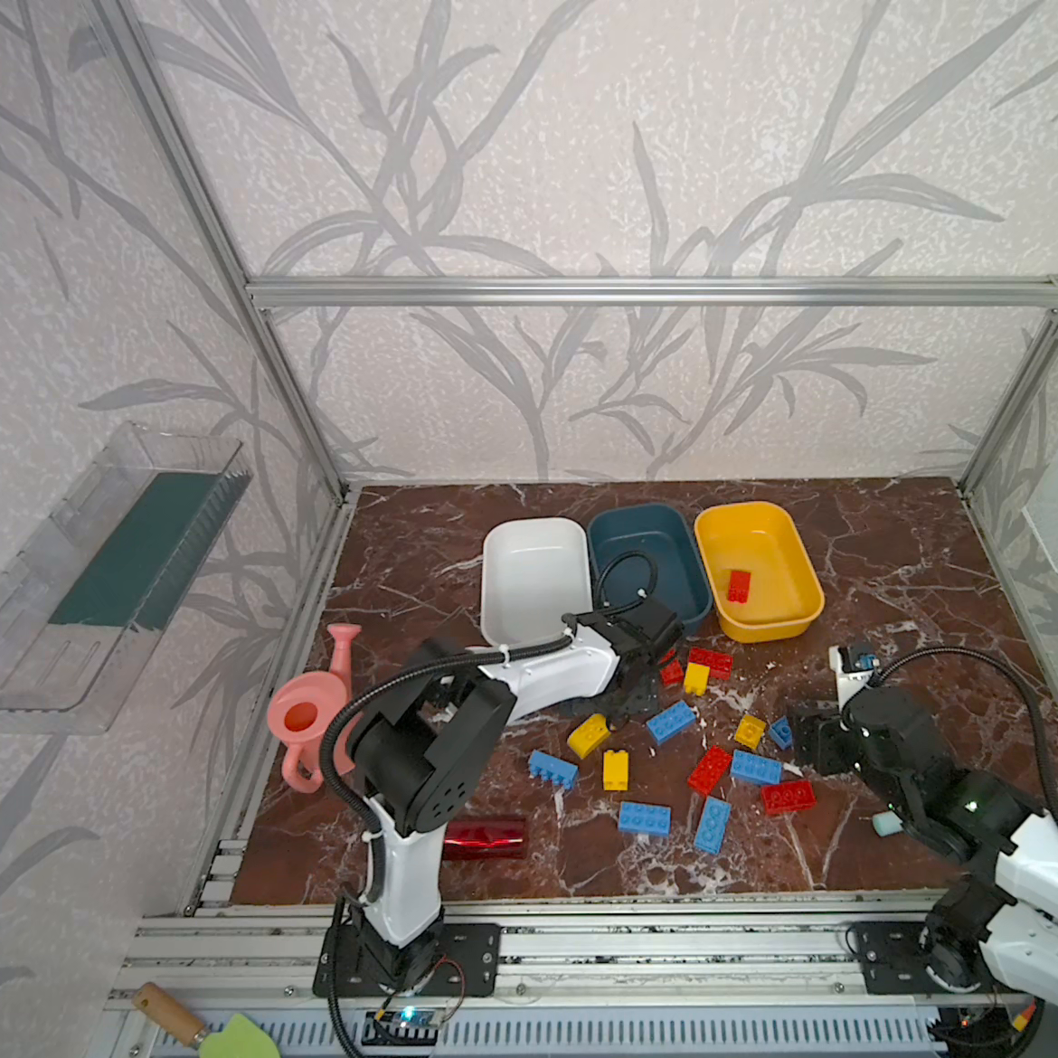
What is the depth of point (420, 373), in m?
1.087
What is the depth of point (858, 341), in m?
1.053
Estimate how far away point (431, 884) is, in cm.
62.5
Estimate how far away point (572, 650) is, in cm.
63.4
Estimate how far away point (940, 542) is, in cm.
115.4
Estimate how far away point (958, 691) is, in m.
0.968
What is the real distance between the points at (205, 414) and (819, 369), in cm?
91.4
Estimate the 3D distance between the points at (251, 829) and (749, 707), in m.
0.673
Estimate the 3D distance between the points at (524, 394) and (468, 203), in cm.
31.4
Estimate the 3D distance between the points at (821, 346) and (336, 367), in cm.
78.0
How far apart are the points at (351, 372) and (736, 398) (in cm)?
63.9
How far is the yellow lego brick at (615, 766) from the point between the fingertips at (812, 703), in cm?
26.6
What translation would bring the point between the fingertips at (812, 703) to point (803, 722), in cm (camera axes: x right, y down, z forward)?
-3.6, -0.2, -9.4
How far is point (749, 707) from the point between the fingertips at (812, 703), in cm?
14.0
